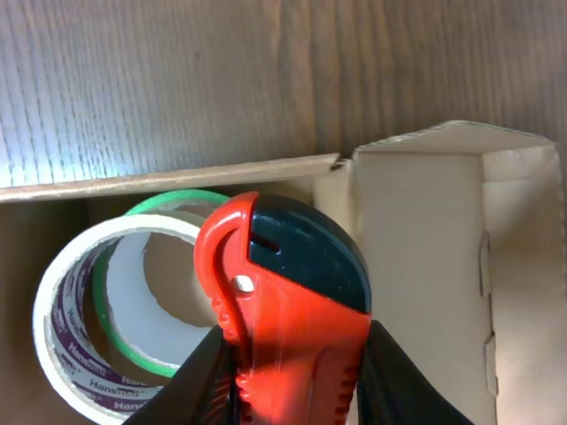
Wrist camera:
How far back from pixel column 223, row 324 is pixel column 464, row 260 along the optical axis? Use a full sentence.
In this image, pixel column 464, row 260 is behind pixel column 223, row 324 by roughly 11 centimeters.
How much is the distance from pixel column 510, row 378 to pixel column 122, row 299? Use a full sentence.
The distance from pixel column 510, row 378 to pixel column 122, row 299 is 22 centimeters.
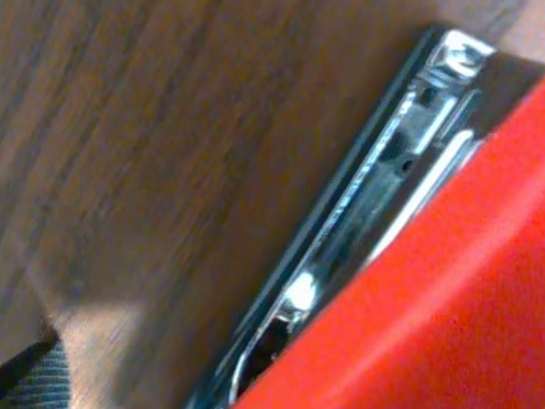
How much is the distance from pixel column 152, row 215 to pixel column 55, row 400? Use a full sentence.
The distance from pixel column 152, row 215 to pixel column 55, row 400 is 4 centimeters.
